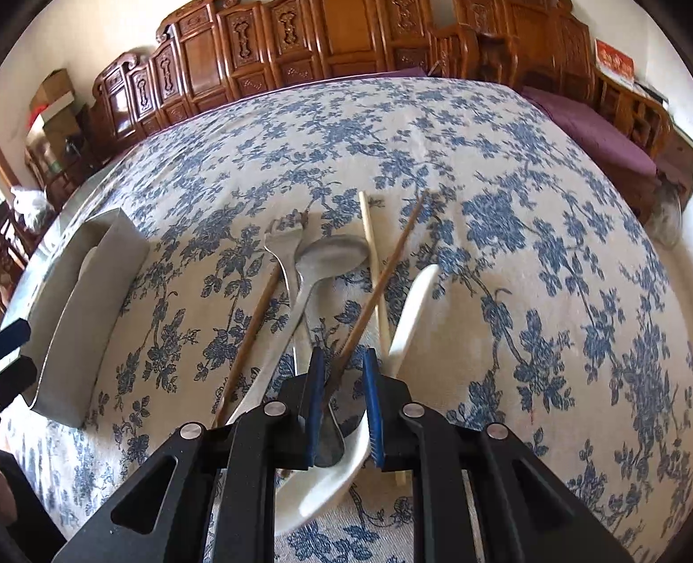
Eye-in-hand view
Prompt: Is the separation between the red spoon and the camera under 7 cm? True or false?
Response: not in view

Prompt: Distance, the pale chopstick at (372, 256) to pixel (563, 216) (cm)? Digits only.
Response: 16.9

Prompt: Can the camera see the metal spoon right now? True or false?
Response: true

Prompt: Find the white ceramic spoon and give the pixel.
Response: (412, 305)

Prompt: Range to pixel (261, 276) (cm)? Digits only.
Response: 17.7

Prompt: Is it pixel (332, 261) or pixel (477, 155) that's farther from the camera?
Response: pixel (477, 155)

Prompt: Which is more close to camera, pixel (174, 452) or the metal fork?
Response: pixel (174, 452)

